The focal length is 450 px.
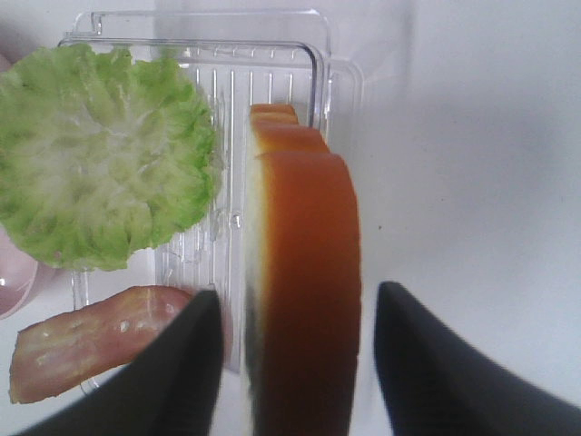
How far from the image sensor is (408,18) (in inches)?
7.26

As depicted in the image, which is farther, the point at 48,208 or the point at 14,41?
the point at 14,41

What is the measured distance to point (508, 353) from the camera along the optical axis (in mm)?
194

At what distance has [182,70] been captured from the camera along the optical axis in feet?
0.740

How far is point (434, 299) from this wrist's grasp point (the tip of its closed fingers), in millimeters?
106

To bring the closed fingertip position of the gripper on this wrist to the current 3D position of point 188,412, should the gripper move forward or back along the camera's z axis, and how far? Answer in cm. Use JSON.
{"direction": "back", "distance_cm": 3.1}

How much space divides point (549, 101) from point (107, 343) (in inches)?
9.41

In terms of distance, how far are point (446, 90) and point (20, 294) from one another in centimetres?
32.1

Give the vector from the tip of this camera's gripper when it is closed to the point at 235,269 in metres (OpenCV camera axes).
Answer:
(-0.031, 0.008, 0.137)

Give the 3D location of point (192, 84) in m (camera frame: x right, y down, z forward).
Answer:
(-0.049, -0.059, 0.229)

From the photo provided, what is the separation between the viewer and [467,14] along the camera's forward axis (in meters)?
0.174

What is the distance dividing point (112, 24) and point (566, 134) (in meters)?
0.234

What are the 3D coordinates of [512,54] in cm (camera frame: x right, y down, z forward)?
(8.3, -5.4, 17.0)

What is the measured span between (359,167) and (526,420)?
0.152 meters

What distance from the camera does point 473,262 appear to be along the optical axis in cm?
19.3

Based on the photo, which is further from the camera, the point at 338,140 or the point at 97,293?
the point at 97,293

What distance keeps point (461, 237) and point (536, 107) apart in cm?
5.8

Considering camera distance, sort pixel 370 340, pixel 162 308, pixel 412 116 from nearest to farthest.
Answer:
1. pixel 412 116
2. pixel 370 340
3. pixel 162 308

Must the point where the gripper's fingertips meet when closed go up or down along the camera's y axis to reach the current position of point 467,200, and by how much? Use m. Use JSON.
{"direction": "up", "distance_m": 0.031}

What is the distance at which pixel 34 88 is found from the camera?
0.196m

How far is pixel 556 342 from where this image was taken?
7.23 inches

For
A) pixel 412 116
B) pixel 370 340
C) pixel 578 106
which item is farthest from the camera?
pixel 370 340

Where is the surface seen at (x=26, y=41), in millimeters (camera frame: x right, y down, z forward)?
(-170, -103, 296)

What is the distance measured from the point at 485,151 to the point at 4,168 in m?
0.198

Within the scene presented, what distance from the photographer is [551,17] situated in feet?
0.531

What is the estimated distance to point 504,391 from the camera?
7.1 cm

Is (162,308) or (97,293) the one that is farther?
(97,293)
